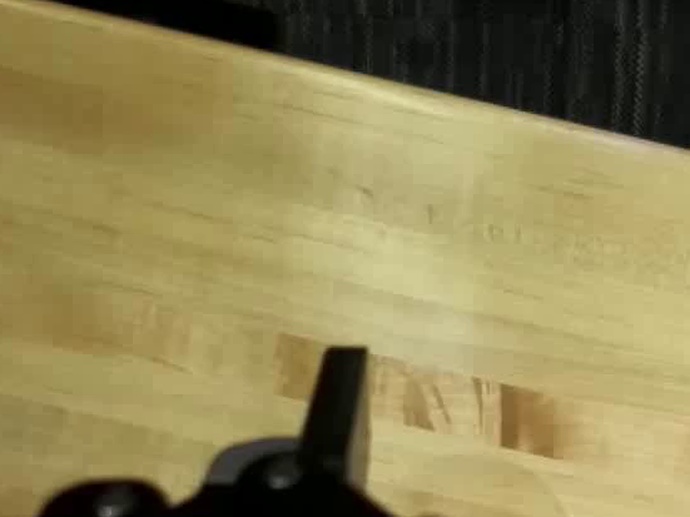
Where along the depth axis is the spot at pixel (686, 133), counting from the camera? -> 1269 mm
The spot at pixel (209, 402) and the spot at pixel (478, 15): which is further from the camera? -> the spot at pixel (478, 15)
Give me the difference in range between the spot at pixel (683, 50) and the spot at pixel (56, 304), the first being farther. -> 848 mm
What distance separates the spot at pixel (142, 357) from the camera? -> 399 mm
